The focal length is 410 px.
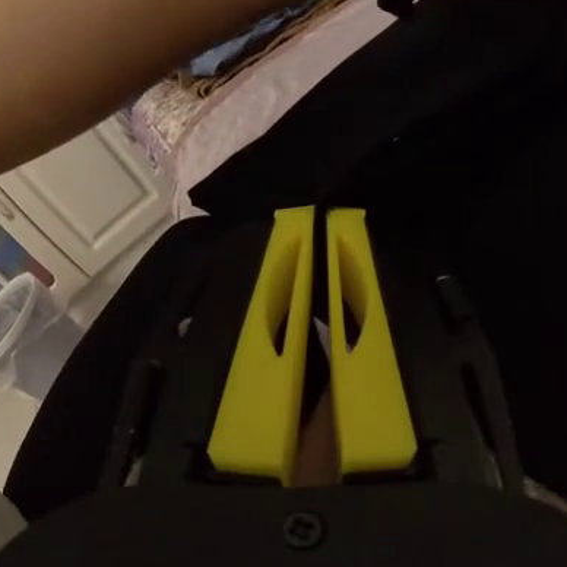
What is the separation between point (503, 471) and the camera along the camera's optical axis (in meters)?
0.059

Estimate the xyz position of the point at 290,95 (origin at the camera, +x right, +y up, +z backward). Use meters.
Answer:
(0.005, 0.230, -0.474)

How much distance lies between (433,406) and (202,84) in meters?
0.763

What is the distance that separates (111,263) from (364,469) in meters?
2.006

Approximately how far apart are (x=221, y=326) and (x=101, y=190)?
175.6 cm

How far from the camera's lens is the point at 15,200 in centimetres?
145.5

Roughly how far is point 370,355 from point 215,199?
0.897 ft

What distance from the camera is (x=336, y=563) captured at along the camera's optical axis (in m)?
0.047

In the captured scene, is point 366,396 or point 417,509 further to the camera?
point 366,396

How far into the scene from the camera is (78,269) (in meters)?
1.793

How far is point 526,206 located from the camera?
20.2 cm

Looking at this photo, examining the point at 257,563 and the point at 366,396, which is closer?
the point at 257,563

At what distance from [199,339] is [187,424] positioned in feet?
0.062

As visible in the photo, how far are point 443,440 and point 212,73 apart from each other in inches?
29.48

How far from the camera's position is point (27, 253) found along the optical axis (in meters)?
1.627

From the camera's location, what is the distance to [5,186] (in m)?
1.397

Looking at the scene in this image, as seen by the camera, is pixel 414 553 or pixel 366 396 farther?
pixel 366 396

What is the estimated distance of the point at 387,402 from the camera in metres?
0.071

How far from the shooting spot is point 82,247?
1739mm

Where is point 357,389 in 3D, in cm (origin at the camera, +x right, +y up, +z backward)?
(1.3, -1.9, -7.4)

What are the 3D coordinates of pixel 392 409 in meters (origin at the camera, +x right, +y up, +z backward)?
(0.019, -0.023, -0.070)
